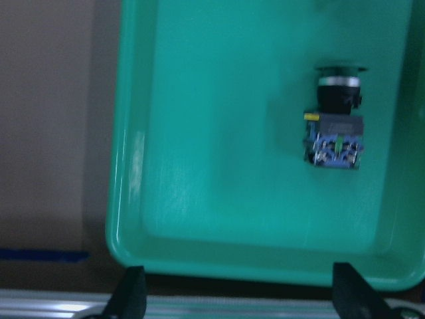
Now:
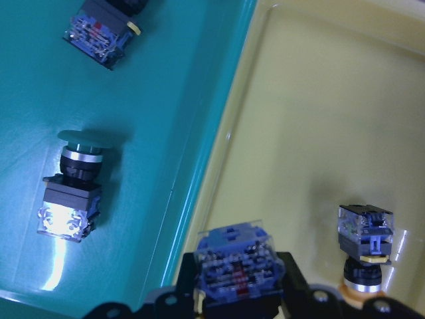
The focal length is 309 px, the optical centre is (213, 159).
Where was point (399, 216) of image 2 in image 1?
out of view
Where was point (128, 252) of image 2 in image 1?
[379, 181]
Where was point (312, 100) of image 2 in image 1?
out of view
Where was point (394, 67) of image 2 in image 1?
out of view
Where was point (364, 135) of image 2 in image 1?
out of view
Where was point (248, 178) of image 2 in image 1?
out of view
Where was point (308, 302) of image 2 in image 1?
on the gripper
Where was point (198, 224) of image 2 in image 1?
out of view
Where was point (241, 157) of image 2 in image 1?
out of view
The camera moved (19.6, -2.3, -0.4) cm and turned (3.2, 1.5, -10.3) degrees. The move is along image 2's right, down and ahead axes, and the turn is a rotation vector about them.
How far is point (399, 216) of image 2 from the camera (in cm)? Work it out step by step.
Same point in image 1: out of view, so can't triangulate
Depth by eye ~ 28.1 cm
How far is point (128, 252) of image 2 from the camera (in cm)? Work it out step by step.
Same point in image 1: (379, 181)
Lens distortion: small
Corrected for the turn = (379, 181) rotated by (-3.2, -1.5, 10.3) degrees = (362, 226)
Shift in x = 362 - 128 = 234 px
Pixels from centre = 362 - 213 = 149 px
Depth = (focal length * move right - pixels from centre * move ahead) / shift = (309 * 19.6 - 149 * (-0.4)) / 234 = (6056.4 - (-59.6)) / 234 = 6116 / 234 = 26.1 cm
